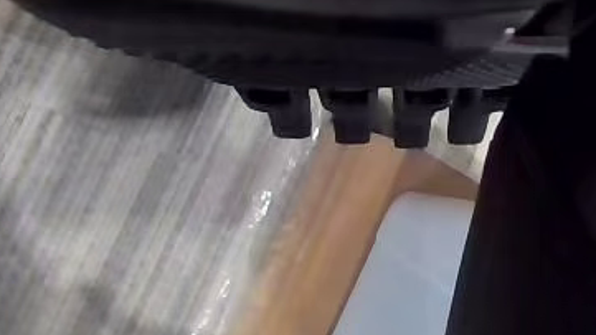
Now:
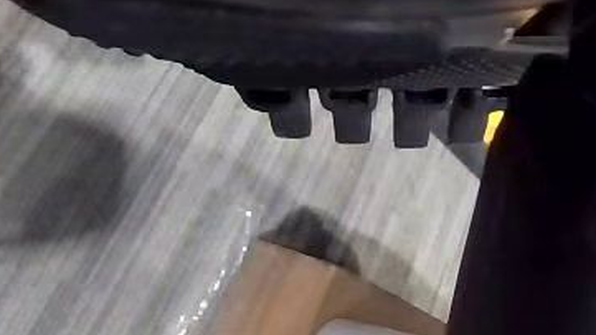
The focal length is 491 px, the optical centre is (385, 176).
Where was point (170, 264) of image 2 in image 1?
[252, 140]
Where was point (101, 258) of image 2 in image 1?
[191, 134]
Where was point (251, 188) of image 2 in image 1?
hidden
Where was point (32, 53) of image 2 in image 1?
out of view
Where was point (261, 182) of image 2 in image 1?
hidden
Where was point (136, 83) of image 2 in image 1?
out of view
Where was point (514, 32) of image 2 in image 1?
on the gripper
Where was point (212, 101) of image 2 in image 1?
out of view
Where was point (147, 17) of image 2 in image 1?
on the gripper
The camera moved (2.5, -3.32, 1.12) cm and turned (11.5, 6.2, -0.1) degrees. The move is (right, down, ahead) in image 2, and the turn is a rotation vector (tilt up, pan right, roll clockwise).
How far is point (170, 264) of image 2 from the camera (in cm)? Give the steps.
Match in image 1: (252, 140)
Lens distortion: small
Without the rotation = (252, 140) rotated by (-11.5, -6.2, 0.1) degrees = (192, 239)
Shift in y = 239 − 264 = -25 px
Pixels from centre = 239 − 176 = 63 px
Depth = (focal length × move down − pixels from centre × move ahead) ÷ shift = (491 × (-3.32) − 63 × 1.12) ÷ (-25) = (-1630.12 − 70.56) ÷ (-25) = -1700.68 ÷ (-25) = 68.0 cm
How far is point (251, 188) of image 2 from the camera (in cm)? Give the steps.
Match in image 1: hidden, so can't triangulate
Estimated depth ≈ 76.6 cm
